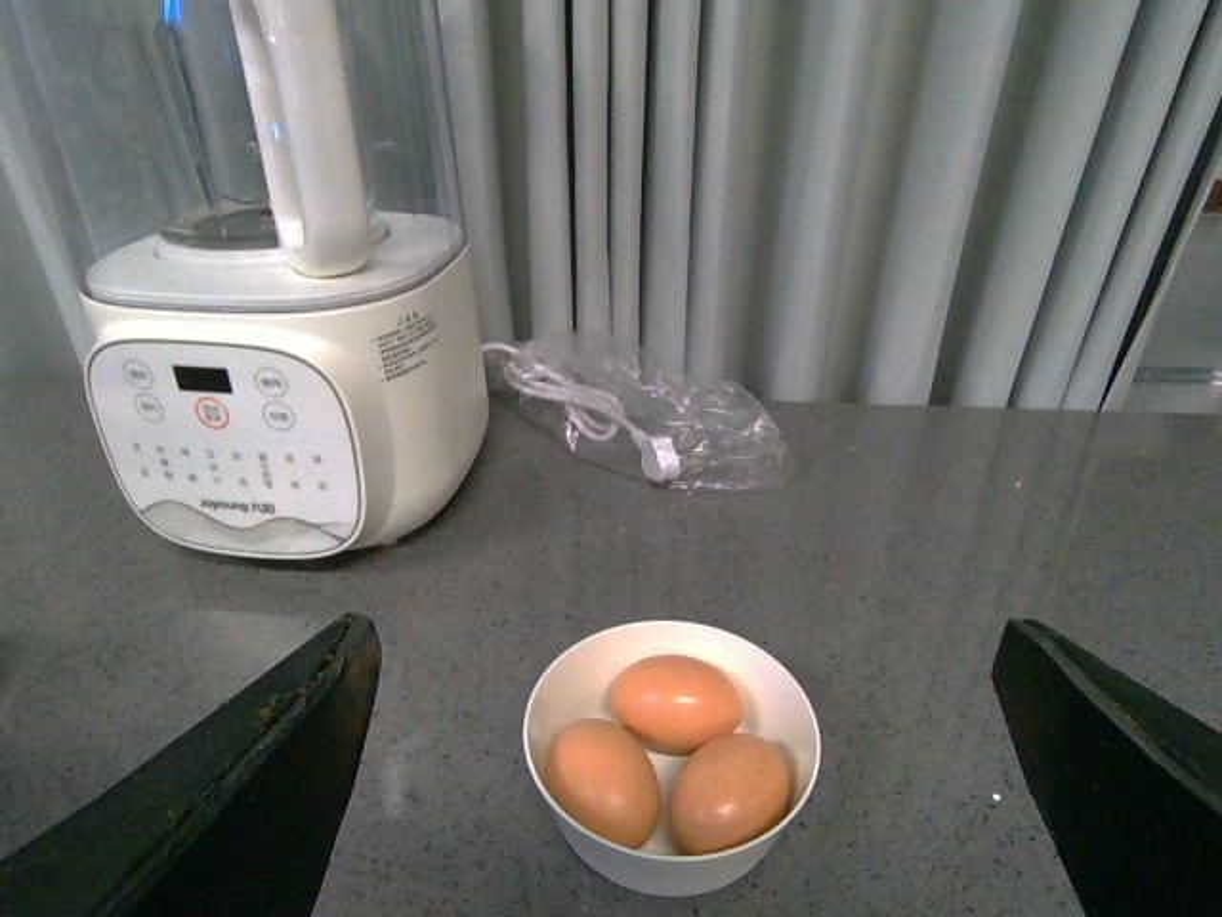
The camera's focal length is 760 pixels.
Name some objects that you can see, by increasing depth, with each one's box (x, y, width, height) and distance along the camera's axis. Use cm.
- brown egg: [668, 734, 124, 120]; 28.3 cm
- brown egg: [542, 718, 119, 130]; 29.1 cm
- brown egg: [611, 655, 132, 100]; 32.0 cm
- white bowl: [523, 621, 298, 275]; 33.9 cm
- white blender: [40, 0, 447, 560]; 38.1 cm
- white power cord: [483, 342, 199, 141]; 60.0 cm
- clear plastic bag: [485, 334, 309, 157]; 60.6 cm

